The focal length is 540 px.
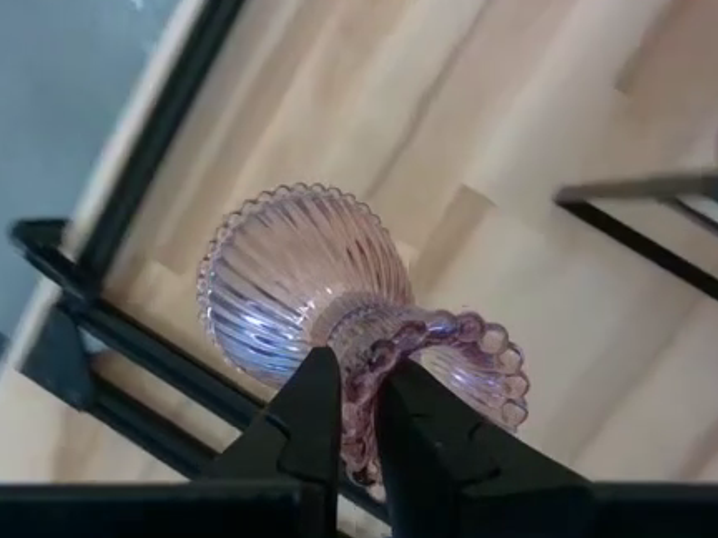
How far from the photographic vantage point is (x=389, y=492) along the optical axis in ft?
0.288

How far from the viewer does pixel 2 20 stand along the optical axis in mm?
1206

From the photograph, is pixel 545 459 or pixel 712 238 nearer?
pixel 545 459

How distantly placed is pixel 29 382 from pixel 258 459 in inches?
16.09

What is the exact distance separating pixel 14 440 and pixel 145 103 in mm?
282

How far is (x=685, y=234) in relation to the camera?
0.351 meters

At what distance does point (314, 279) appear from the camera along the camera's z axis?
12.8 cm

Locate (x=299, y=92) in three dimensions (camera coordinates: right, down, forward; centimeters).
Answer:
(-4.2, -12.3, 37.3)

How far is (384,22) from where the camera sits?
365 millimetres

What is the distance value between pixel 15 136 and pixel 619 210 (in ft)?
4.405

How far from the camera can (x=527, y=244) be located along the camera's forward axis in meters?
0.361

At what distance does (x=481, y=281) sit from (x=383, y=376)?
28.3 cm

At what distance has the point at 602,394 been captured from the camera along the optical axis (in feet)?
1.185

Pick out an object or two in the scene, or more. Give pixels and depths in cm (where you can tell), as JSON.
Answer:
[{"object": "ribbed pink glass holder", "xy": [328, 314]}, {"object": "black frame rail", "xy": [162, 367], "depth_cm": 37.5}]

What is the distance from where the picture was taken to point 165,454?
0.374 m

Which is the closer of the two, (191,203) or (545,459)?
(545,459)

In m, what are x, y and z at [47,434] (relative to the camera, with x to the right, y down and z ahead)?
(-0.240, 0.127, 0.389)

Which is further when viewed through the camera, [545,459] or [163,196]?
[163,196]
